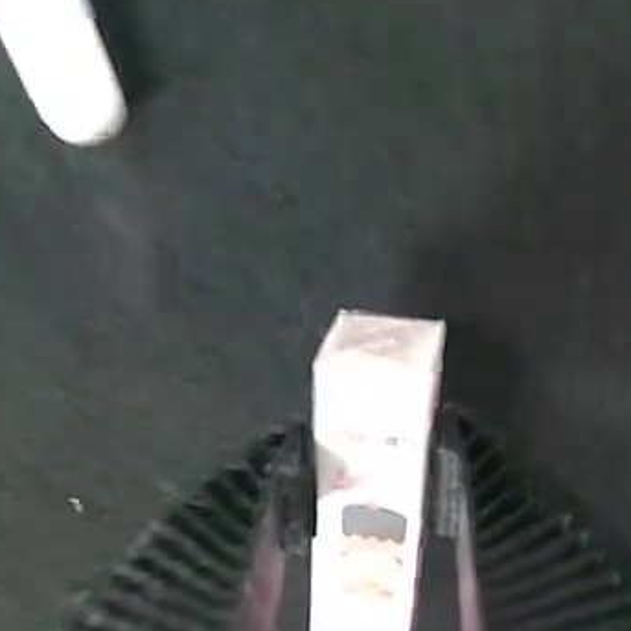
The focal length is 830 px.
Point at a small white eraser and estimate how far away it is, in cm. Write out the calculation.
Pixel: (378, 365)
Endpoints: (316, 490), (424, 502)
Size in pixels = √((424 − 316)² + (502 − 490)²) = 109 px
Real size ≈ 1.6 cm
Distance = focal length × real size ÷ size in pixels = 830 × 1.6 ÷ 109 = 12.2 cm
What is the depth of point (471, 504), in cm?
10.8
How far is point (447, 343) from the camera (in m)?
0.139
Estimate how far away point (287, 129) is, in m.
0.123
